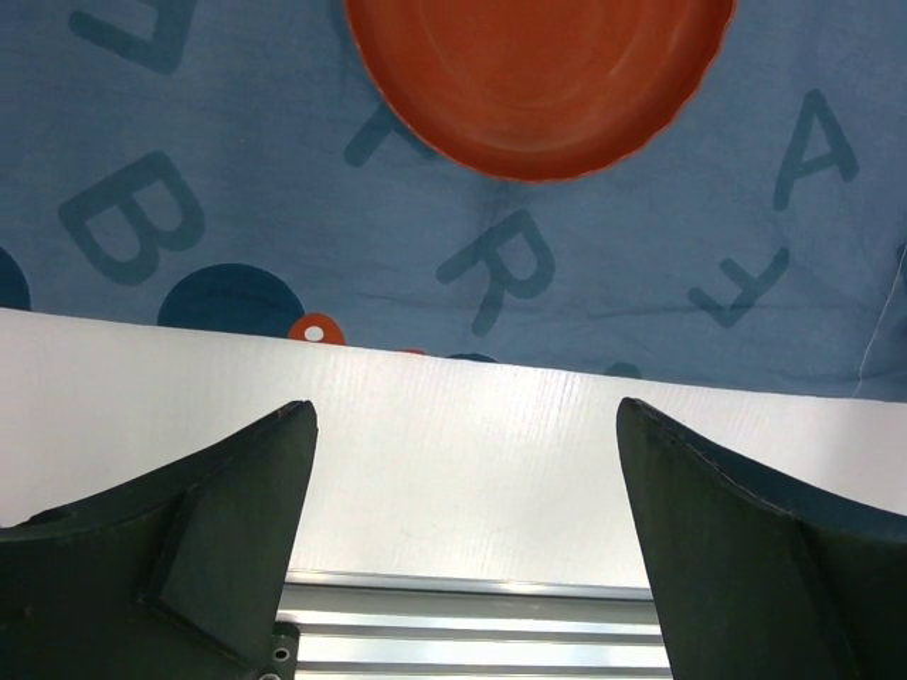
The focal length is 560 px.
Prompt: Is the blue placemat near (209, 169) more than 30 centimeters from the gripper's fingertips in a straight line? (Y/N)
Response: N

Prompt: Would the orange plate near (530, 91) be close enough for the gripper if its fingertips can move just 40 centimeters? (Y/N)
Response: Y

